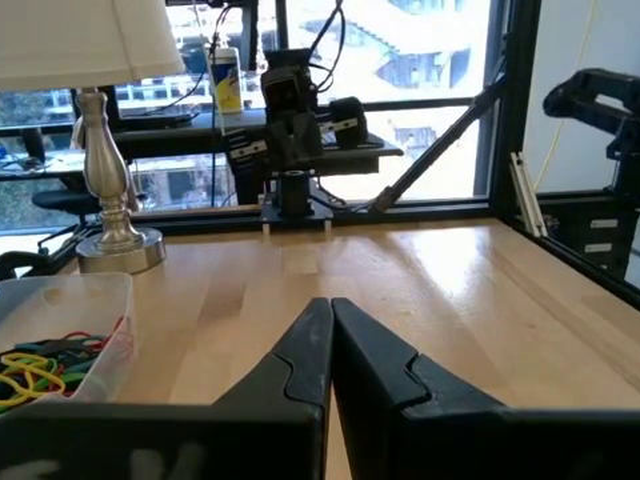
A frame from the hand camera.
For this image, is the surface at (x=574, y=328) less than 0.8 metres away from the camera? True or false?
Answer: True.
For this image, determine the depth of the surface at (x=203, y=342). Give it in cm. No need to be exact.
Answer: About 43 centimetres.
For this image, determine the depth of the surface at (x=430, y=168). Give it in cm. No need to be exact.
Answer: About 81 centimetres.
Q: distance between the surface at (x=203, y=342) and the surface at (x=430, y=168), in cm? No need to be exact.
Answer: About 55 centimetres.
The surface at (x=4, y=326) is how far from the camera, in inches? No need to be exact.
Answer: About 18 inches.
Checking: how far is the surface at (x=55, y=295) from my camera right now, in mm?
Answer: About 483 millimetres.
